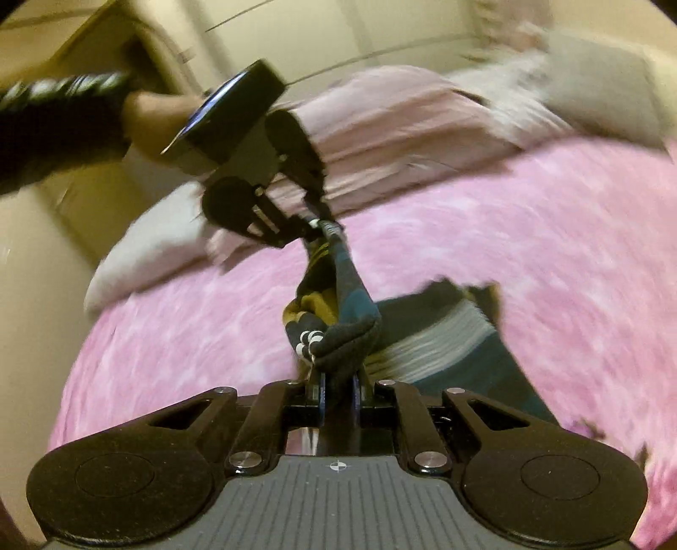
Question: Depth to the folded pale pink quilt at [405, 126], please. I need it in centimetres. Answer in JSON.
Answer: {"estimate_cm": 60.7}

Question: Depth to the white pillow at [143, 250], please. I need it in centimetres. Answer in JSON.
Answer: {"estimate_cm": 83.5}

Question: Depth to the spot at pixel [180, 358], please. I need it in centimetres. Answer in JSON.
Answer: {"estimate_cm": 62.0}

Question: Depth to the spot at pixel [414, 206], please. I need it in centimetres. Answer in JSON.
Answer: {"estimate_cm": 68.3}

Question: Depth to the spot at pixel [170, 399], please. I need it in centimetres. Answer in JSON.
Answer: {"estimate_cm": 54.0}

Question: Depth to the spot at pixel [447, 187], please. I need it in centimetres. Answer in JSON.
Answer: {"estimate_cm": 68.9}

